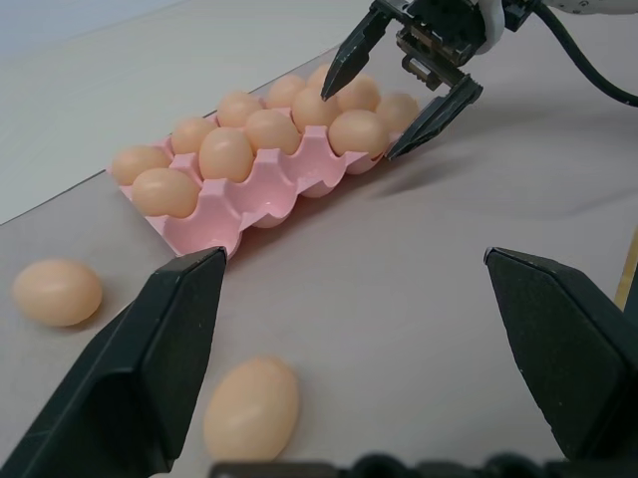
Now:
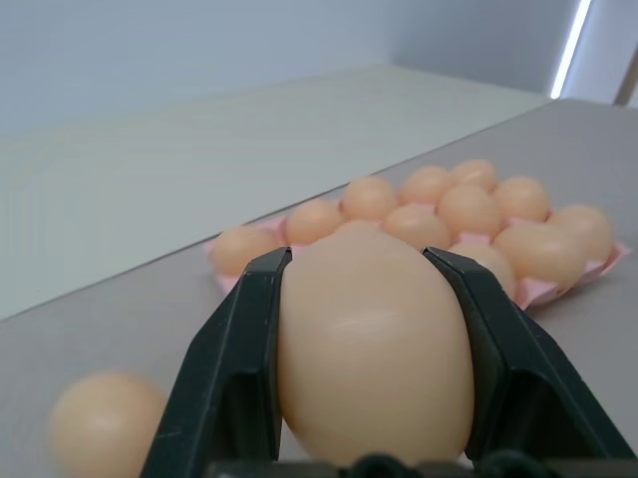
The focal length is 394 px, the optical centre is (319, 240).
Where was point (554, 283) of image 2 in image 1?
[366, 152]
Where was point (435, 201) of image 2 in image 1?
[290, 104]
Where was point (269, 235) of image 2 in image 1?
[159, 151]
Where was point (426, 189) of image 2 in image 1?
[284, 96]
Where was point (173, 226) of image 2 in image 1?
[81, 159]
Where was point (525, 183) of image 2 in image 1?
[361, 80]
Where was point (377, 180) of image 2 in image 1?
[242, 94]
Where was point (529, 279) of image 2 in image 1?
[349, 151]
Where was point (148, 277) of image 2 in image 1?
[67, 202]
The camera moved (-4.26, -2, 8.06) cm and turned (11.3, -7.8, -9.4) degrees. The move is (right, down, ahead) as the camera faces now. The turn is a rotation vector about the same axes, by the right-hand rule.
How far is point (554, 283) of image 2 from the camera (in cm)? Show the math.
Same point in image 1: (366, 152)
Lens distortion: small
Without the rotation = (366, 152) rotated by (-11.3, 7.8, 9.4) degrees = (428, 243)
Disparity in x = 428 - 554 = -126 px
Pixels from centre = 428 - 319 = 109 px
Depth = (focal length * move right - pixels from centre * move ahead) / disparity = (394 * (-4.26) - 109 * 8.06) / (-126) = (-1678.44 - 878.54) / (-126) = -2556.98 / (-126) = 20.3 cm
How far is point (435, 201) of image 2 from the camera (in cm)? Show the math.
Same point in image 1: (290, 104)
Lens distortion: small
Without the rotation = (290, 104) rotated by (-11.3, 7.8, 9.4) degrees = (359, 188)
Disparity in x = 359 - 435 = -76 px
Pixels from centre = 359 - 319 = 40 px
Depth = (focal length * move right - pixels from centre * move ahead) / disparity = (394 * (-4.26) - 40 * 8.06) / (-76) = (-1678.44 - 322.4) / (-76) = -2000.84 / (-76) = 26.3 cm
